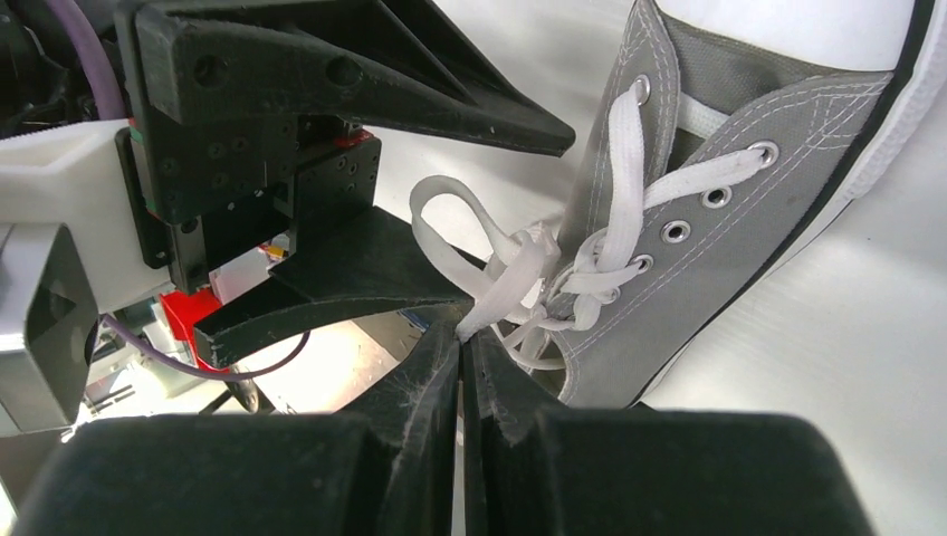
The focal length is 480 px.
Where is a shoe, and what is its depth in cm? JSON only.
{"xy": [767, 99], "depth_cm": 13.0}
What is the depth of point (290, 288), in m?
0.18
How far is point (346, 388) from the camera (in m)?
0.60
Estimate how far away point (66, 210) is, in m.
0.12
